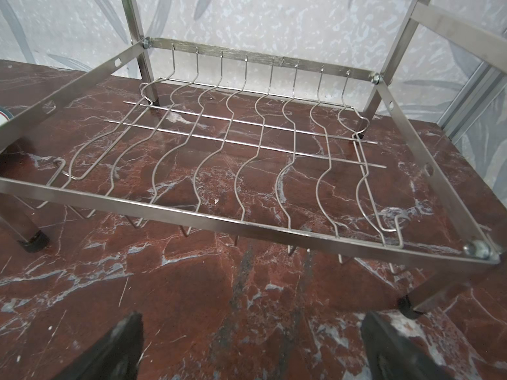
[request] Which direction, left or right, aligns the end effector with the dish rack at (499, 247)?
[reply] right
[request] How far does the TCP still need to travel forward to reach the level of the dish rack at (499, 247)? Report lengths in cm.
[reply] 3
